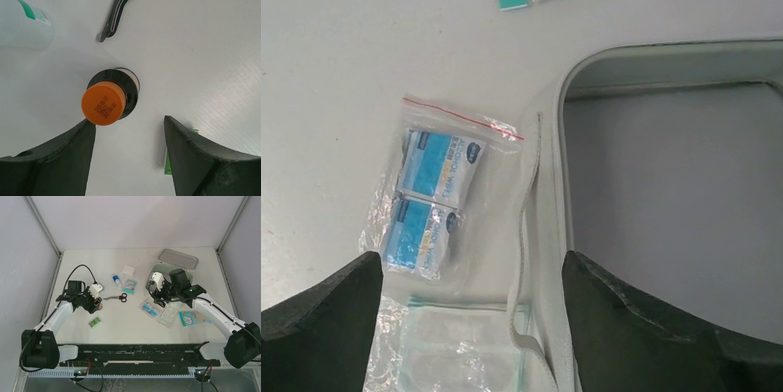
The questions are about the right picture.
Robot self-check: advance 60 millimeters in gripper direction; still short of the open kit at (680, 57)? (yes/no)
yes

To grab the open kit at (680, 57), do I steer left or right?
right

